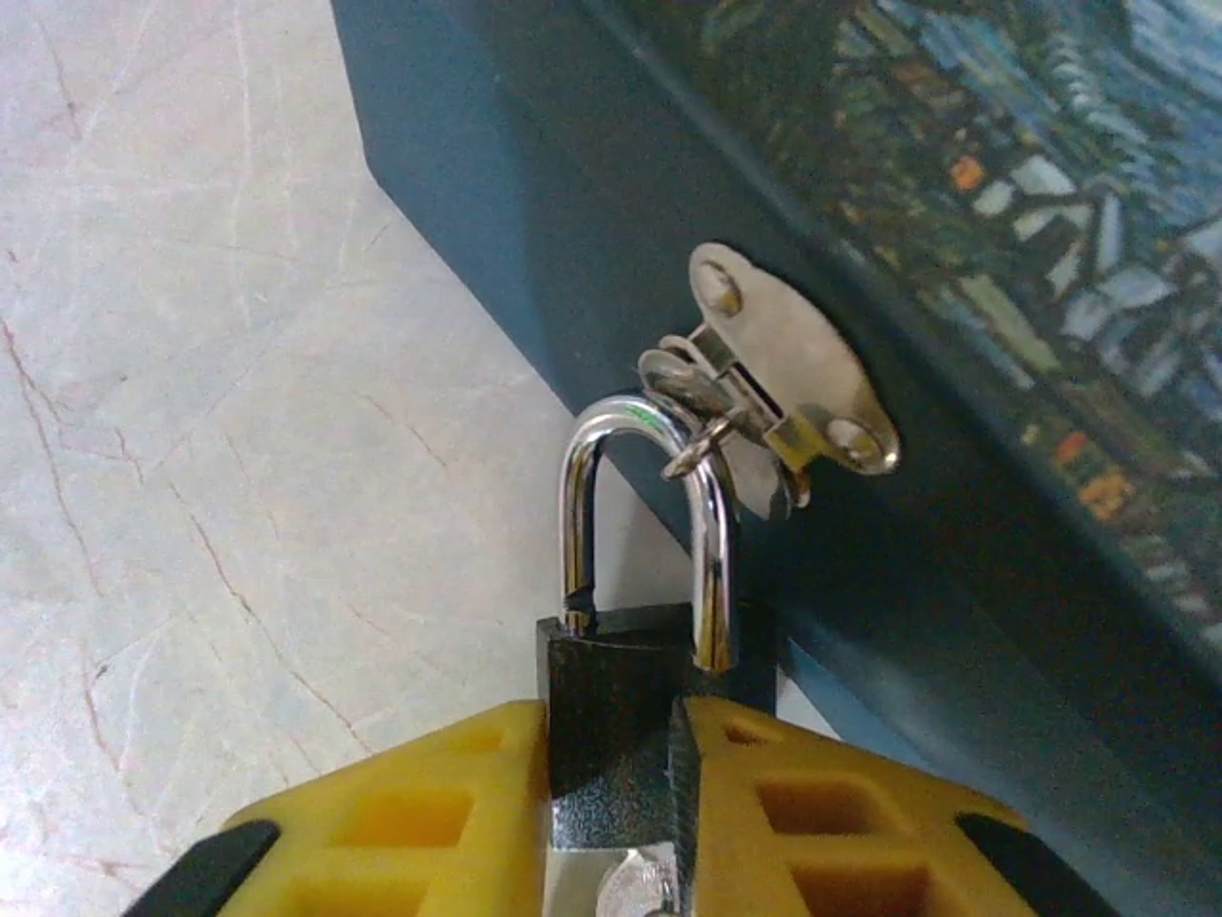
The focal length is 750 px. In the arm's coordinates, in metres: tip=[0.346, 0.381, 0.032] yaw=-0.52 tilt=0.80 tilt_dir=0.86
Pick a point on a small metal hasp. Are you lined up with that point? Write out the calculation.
Small metal hasp: pixel (793, 365)
Going straight down, the gripper lands at: (614, 744)
Error right in the image ≈ 0.005 m
Error up in the image ≈ 0.028 m
Image right, in the arm's axes = (cos(yaw), sin(yaw)) = (cos(-0.52), sin(-0.52)) = (0.868, -0.497)
Image up, in the arm's axes = (-sin(yaw), cos(yaw)) = (0.497, 0.868)
Move = error right * image right + error up * image up = 0.005 * (0.868, -0.497) + 0.028 * (0.497, 0.868) = (0.018, 0.022) m
Target = tip + move = (0.346, 0.381) + (0.018, 0.022) = (0.364, 0.403) m
Distance to move = sqrt(0.018^2 + 0.022^2) = 0.028 m
Lined up (within 0.02 m)? 0.028 >= 0.02, so no
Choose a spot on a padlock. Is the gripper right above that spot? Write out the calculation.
Padlock: pixel (606, 694)
Going straight down, the gripper lands at: (614, 744)
Error right in the image ≈ -0.001 m
Error up in the image ≈ 0.006 m
Image right, in the arm's axes = (cos(yaw), sin(yaw)) = (cos(-0.52), sin(-0.52)) = (0.868, -0.497)
Image up, in the arm's axes = (-sin(yaw), cos(yaw)) = (0.497, 0.868)
Move = error right * image right + error up * image up = -0.001 * (0.868, -0.497) + 0.006 * (0.497, 0.868) = (0.002, 0.006) m
Target = tip + move = (0.346, 0.381) + (0.002, 0.006) = (0.348, 0.387) m
Distance to move = sqrt(0.002^2 + 0.006^2) = 0.006 m
Lined up (within 0.02 m)? 0.006 < 0.02, so yes
